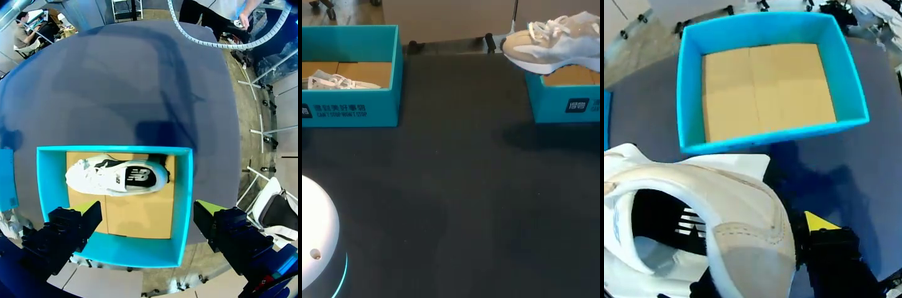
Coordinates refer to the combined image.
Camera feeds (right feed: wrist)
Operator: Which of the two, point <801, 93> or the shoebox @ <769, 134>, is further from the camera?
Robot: point <801, 93>
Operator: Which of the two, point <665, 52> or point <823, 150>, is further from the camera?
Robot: point <665, 52>
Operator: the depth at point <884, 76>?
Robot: 42.1 cm
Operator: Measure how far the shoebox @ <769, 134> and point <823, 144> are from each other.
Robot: 20.5 cm
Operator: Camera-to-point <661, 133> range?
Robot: 43.7 cm
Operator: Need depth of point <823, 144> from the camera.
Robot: 41.8 cm
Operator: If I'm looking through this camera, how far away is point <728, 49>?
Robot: 42.9 cm
